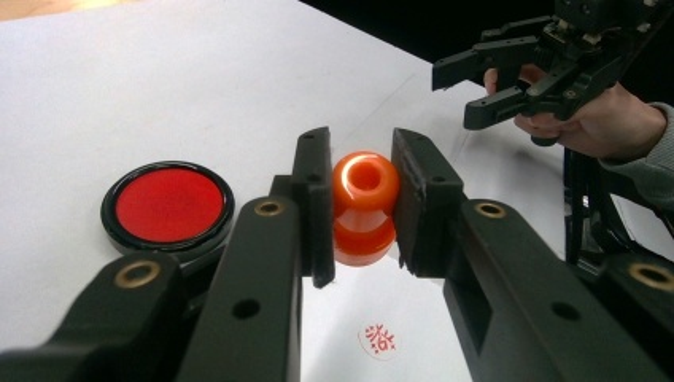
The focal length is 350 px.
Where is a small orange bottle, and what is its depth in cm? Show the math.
Pixel: (366, 182)
Edge pixels: (365, 152), (365, 265)
Span in pixels = 265 - 152 = 113 px
Real span ≈ 3.5 cm
Depth = focal length × real span / span in pixels = 350 × 3.5 / 113 = 10.8 cm
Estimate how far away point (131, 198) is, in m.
0.19
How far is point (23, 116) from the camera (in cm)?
22.5
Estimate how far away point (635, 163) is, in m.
0.31
